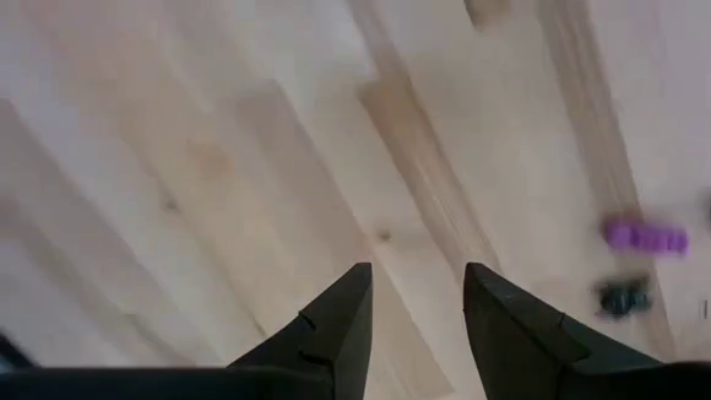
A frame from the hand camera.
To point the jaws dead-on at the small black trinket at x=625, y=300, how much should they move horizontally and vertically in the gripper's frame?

11.6 centimetres right, 5.8 centimetres down

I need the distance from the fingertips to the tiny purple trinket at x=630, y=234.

13.2 centimetres

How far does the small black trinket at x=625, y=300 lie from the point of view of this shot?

21.1 centimetres

